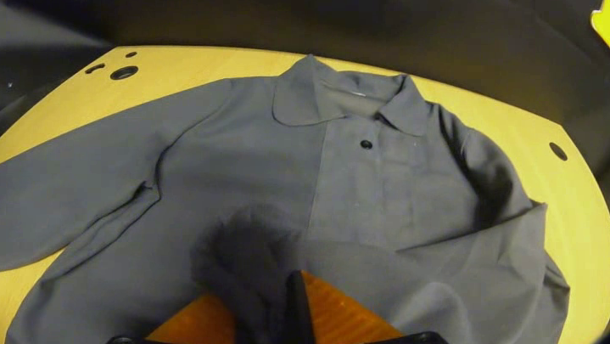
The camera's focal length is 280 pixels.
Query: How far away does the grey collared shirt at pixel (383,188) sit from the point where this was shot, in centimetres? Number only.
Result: 26.5
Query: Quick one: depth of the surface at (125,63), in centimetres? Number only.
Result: 38.8
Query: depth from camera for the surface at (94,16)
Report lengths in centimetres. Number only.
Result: 32.0
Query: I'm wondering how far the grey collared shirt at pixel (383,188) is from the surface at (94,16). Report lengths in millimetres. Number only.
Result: 596
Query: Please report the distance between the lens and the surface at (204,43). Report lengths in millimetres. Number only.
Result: 428
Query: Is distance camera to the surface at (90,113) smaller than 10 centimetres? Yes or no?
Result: no
